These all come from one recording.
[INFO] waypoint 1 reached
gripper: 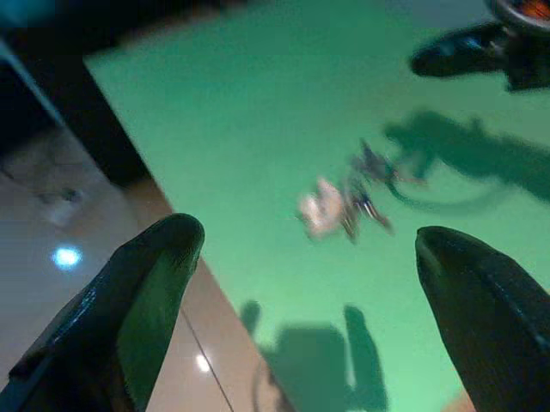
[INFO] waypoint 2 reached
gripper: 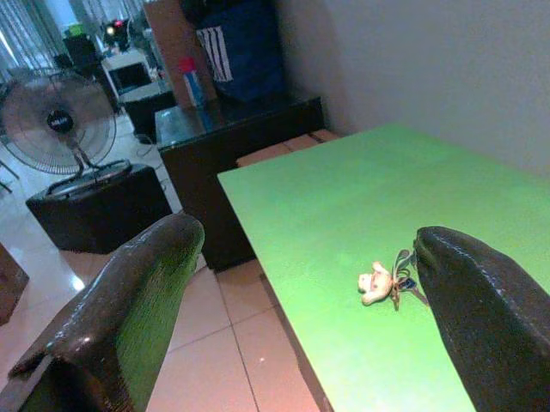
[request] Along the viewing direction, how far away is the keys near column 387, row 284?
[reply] ~405 mm
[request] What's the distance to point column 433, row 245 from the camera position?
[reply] ~91 mm
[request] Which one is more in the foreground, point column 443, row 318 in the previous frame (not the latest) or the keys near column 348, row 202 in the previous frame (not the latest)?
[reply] Point column 443, row 318 in the previous frame (not the latest)
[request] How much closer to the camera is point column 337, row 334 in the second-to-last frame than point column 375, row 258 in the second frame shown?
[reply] 208 mm
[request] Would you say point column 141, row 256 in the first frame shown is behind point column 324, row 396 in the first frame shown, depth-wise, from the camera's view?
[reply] No
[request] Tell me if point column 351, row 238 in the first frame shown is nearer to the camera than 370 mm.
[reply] Yes
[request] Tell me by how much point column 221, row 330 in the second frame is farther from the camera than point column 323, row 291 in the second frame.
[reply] ~614 mm
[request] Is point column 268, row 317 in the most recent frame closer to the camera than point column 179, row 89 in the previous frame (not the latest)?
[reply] No
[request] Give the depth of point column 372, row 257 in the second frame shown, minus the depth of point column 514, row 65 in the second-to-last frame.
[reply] 238 mm
